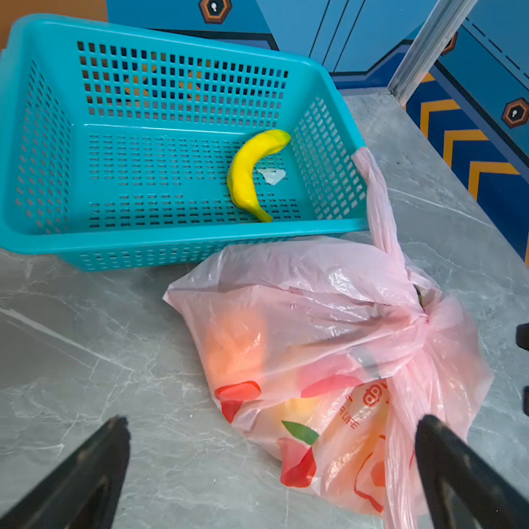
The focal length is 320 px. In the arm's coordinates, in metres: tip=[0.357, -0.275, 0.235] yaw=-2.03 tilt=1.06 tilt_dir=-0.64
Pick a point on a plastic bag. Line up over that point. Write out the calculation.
Plastic bag: at (337, 346)
Where the gripper would land: (190, 458)
Offset right in the picture ~ 0.087 m
Offset up in the picture ~ 0.064 m
Picture right, in the arm's axes = (cos(yaw), sin(yaw)) = (cos(-2.03), sin(-2.03)) = (-0.443, -0.896)
Picture up, in the arm's axes = (-sin(yaw), cos(yaw)) = (0.896, -0.443)
Move = offset right * picture right + offset up * picture up = 0.087 * (-0.443, -0.896) + 0.064 * (0.896, -0.443) = (0.019, -0.106) m
Target = tip + move = (0.357, -0.275) + (0.019, -0.106) = (0.376, -0.381) m
Distance to move = sqrt(0.019**2 + (-0.106)**2) = 0.108 m
Already lined up (within 0.02 m)? 0.108 >= 0.02, so no
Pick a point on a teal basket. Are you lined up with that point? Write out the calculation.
Teal basket: at (125, 114)
Where the gripper would land: (190, 458)
Offset right in the picture ~ -0.128 m
Offset up in the picture ~ 0.349 m
Picture right, in the arm's axes = (cos(yaw), sin(yaw)) = (cos(-2.03), sin(-2.03)) = (-0.443, -0.896)
Picture up, in the arm's axes = (-sin(yaw), cos(yaw)) = (0.896, -0.443)
Move = offset right * picture right + offset up * picture up = -0.128 * (-0.443, -0.896) + 0.349 * (0.896, -0.443) = (0.369, -0.040) m
Target = tip + move = (0.357, -0.275) + (0.369, -0.040) = (0.726, -0.315) m
Distance to move = sqrt(0.369**2 + (-0.040)**2) = 0.371 m
Lined up (within 0.02 m)? 0.371 >= 0.02, so no
